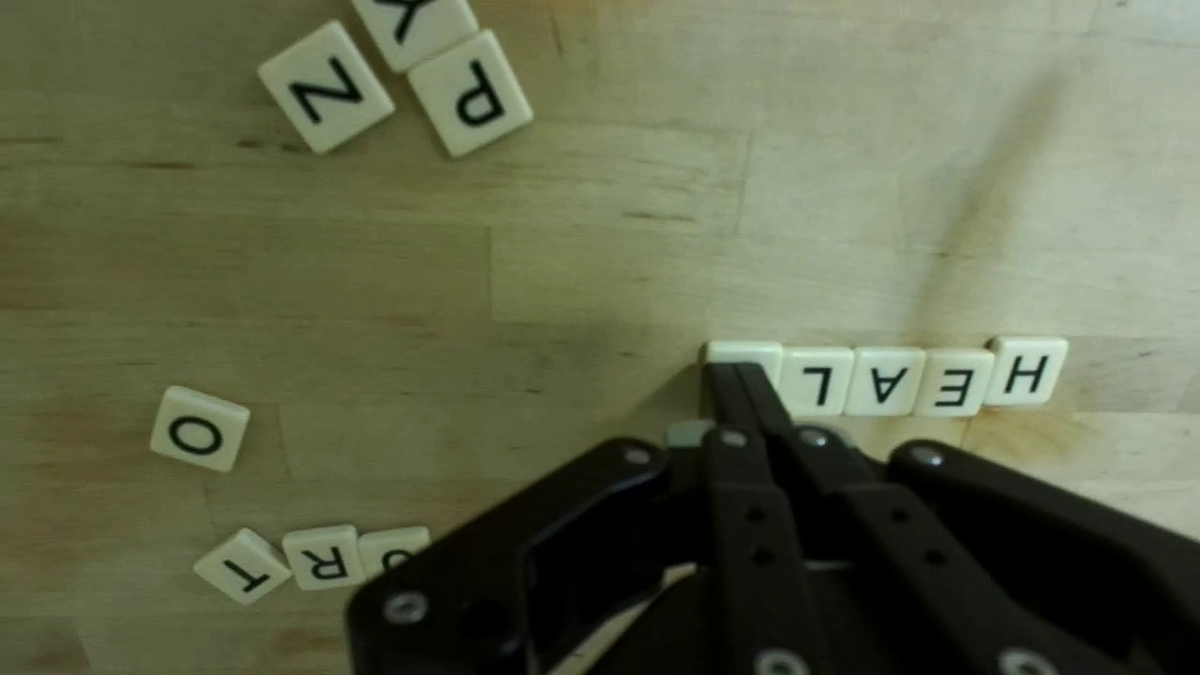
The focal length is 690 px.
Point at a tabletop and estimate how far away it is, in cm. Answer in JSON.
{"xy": [580, 271], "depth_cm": 15.9}
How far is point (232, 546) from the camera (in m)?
0.18
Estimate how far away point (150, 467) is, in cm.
17.2
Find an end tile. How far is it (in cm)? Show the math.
Location: (744, 352)
Endpoints: (711, 342), (782, 366)
Apparent span = sqrt((782 - 711)**2 + (366 - 342)**2) = 75 px
True span ~ 1.9 cm
Distance from the camera = focal length * true span / apparent span = 690 * 1.9 / 75 = 17.5 cm
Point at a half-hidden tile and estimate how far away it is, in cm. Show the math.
Location: (389, 546)
Endpoints: (360, 559), (427, 529)
Apparent span = sqrt((427 - 360)**2 + (559 - 529)**2) = 73 px
True span ~ 2.0 cm
Distance from the camera = focal length * true span / apparent span = 690 * 2.0 / 73 = 18.9 cm
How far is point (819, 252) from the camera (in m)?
0.16
